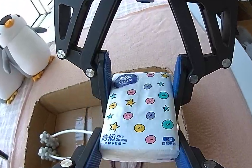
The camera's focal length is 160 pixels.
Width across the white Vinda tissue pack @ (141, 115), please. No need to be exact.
My estimate is 5 cm.
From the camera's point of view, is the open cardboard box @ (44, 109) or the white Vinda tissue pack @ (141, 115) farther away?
The open cardboard box is more distant.
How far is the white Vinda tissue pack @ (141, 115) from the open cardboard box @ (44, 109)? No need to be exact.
My estimate is 30 cm.
